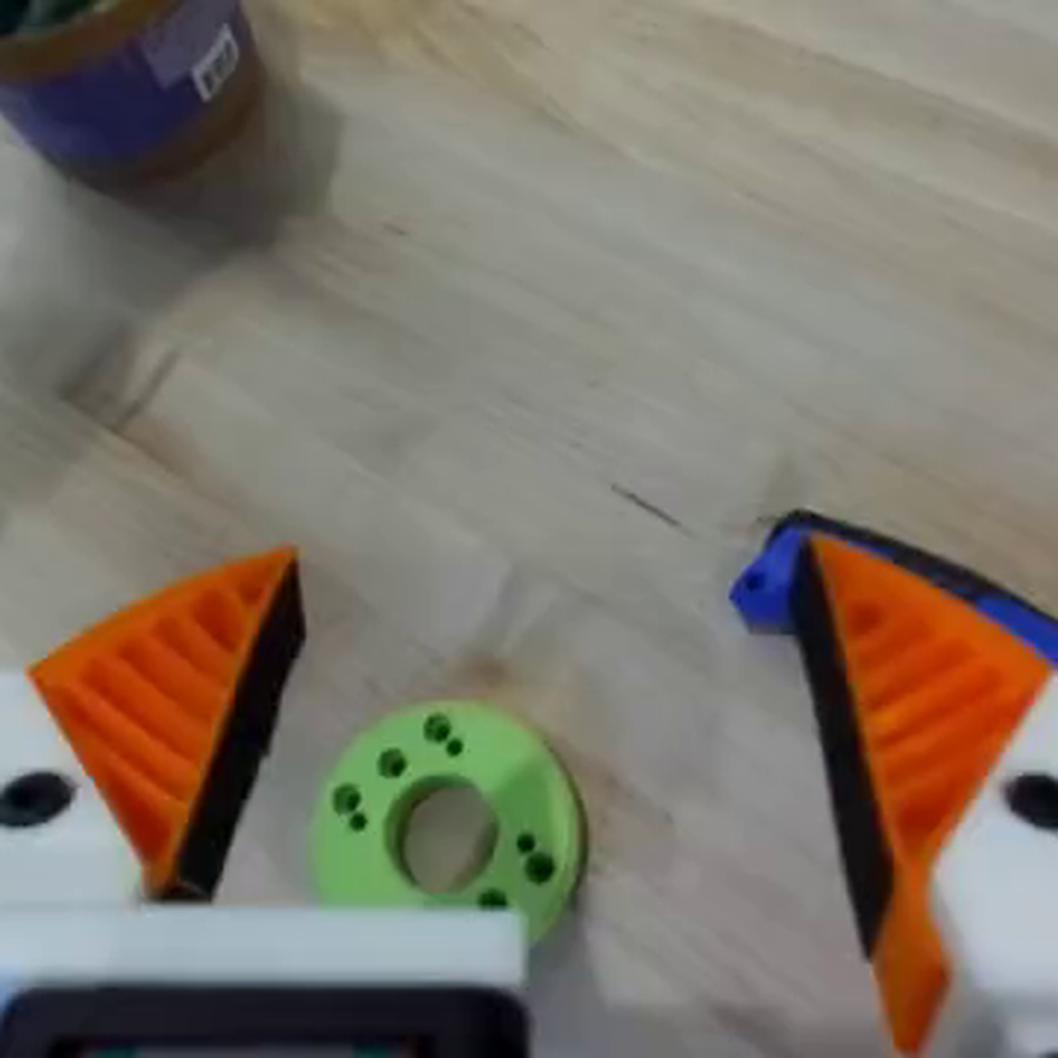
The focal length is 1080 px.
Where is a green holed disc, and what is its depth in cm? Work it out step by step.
Position in the image: (445, 745)
Edge pixels: (321, 787), (584, 837)
Span in the image = sqrt((584 - 321)^2 + (837 - 787)^2) = 268 px
Actual span ≈ 8.9 cm
Distance = focal length * actual span / span in the image = 1080 * 8.9 / 268 = 35.9 cm
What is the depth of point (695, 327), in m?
0.43
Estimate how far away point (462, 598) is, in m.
0.40
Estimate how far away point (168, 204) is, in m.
0.51
